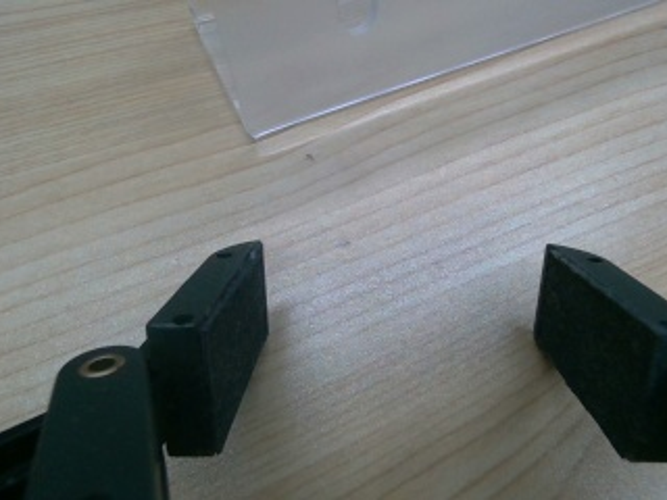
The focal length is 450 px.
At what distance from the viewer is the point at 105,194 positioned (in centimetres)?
13.1

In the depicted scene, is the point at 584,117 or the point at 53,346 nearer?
the point at 53,346

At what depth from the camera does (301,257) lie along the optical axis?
0.118 m

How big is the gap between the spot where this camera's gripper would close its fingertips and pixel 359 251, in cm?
1.3

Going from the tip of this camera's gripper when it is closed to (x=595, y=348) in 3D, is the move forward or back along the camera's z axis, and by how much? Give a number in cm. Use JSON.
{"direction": "back", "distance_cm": 4.0}

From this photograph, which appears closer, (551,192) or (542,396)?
(542,396)

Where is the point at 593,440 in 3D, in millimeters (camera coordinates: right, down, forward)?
(55, 41, 92)

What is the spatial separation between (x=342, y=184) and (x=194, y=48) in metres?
0.080

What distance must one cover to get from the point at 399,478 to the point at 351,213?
0.066 meters

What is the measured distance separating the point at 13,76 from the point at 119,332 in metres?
0.108

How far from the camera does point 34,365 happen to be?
107mm

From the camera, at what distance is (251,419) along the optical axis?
98mm

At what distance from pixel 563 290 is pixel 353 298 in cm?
4.9

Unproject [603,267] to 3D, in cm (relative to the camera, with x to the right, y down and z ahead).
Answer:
(4.8, 0.3, 7.6)

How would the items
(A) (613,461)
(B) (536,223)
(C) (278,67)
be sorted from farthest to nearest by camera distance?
(C) (278,67) > (B) (536,223) > (A) (613,461)

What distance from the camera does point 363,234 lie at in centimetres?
12.0

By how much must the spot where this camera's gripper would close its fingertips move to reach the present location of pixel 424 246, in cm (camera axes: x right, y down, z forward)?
(0.8, -0.7, 0.6)

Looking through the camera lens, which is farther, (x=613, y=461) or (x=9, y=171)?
(x=9, y=171)

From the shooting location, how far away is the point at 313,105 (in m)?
0.144

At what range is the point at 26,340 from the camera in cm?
11.0

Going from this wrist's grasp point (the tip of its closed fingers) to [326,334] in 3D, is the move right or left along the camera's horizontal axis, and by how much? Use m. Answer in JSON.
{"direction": "left", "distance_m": 0.018}

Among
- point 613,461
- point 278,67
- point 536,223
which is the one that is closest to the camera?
point 613,461

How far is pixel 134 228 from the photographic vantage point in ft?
0.409

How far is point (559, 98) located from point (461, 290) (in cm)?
7.9

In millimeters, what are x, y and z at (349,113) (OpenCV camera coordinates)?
(5, -43, 142)

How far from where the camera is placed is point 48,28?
17.0cm

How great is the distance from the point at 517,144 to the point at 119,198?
117mm
